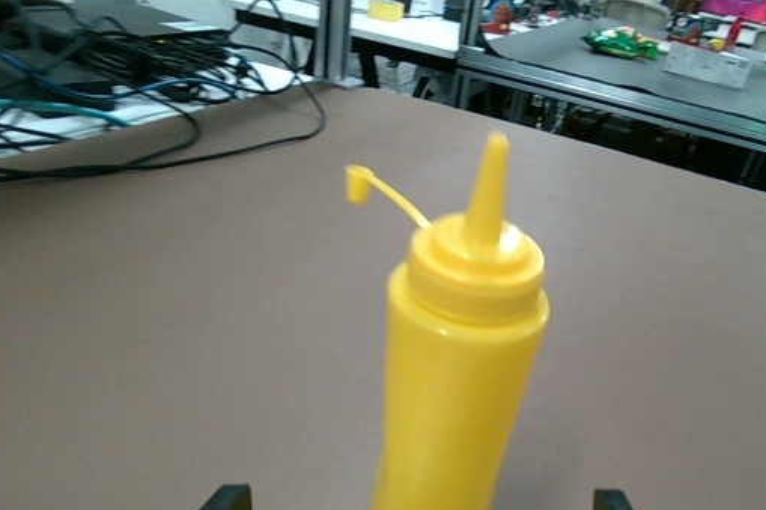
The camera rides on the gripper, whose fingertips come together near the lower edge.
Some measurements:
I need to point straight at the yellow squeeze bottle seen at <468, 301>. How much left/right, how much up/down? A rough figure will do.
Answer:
Right by 1 centimetre, then up by 6 centimetres
